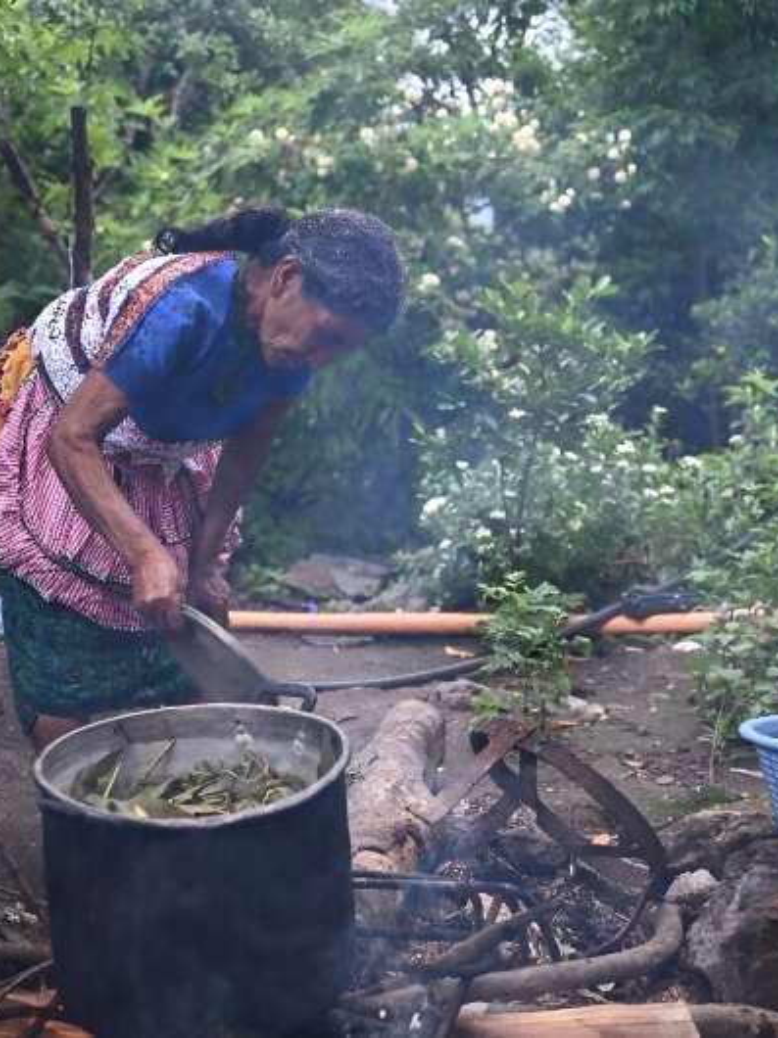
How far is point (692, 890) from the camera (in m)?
2.88
